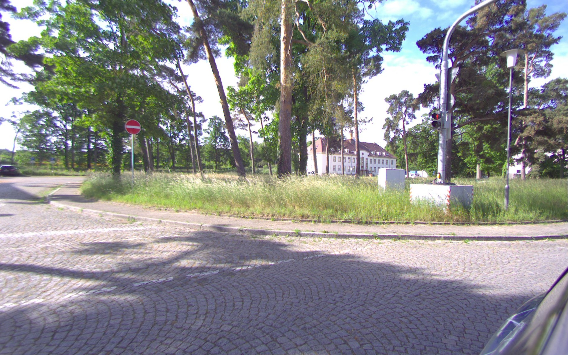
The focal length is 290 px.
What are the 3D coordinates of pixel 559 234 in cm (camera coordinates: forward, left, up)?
(765, -727, -151)

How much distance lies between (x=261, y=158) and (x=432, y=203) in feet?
48.1

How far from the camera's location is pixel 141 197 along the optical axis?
11.2 m

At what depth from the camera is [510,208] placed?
9.52 metres

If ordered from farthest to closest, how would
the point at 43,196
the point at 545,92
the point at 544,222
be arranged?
the point at 545,92 > the point at 43,196 > the point at 544,222

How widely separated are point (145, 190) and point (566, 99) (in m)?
70.8

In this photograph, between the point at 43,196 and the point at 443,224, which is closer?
the point at 443,224

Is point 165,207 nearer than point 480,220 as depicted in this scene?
No

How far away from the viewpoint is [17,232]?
6729 millimetres

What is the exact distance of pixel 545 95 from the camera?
175 feet

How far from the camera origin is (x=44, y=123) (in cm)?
7246

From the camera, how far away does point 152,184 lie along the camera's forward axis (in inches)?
447

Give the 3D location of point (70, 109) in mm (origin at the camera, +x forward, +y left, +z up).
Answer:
(75624, 54059, 16041)

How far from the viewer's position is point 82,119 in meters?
16.9

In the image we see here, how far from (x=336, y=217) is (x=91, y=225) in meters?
6.74

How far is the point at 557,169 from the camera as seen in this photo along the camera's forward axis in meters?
70.1

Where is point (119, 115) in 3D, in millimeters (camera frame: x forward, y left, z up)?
(16382, 8974, 3138)

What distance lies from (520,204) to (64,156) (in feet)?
293

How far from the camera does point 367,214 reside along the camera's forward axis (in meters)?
8.89

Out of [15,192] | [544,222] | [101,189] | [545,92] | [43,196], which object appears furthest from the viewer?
[545,92]

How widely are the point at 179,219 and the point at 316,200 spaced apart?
165 inches

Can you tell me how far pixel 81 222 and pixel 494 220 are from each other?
11972 mm
